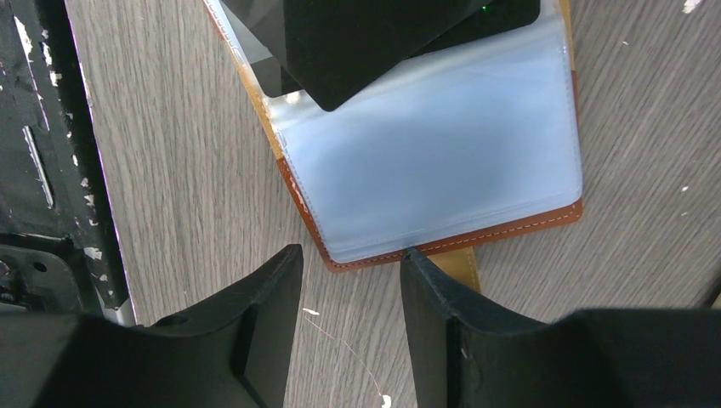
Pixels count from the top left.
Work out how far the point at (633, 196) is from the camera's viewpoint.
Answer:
The depth is 0.138 meters.
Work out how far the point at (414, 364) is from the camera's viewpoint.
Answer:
The depth is 0.113 meters.
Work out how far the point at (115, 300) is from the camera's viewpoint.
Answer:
The depth is 0.195 meters.
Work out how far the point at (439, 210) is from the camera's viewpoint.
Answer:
The depth is 0.134 meters.
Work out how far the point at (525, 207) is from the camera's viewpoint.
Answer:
The depth is 0.132 meters.
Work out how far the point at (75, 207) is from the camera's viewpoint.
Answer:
The depth is 0.164 meters.
